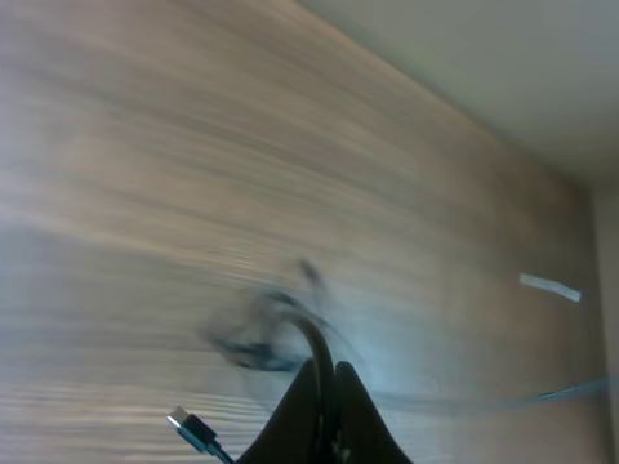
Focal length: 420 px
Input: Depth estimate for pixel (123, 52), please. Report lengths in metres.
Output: about 0.427 m
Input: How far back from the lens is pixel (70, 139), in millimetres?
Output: about 387 mm
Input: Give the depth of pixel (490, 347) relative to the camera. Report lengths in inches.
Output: about 26.7 in
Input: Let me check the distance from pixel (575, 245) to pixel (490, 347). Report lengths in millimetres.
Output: about 424 mm
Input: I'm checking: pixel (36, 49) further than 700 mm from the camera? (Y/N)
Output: N
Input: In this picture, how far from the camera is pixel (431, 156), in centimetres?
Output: about 67.7 cm
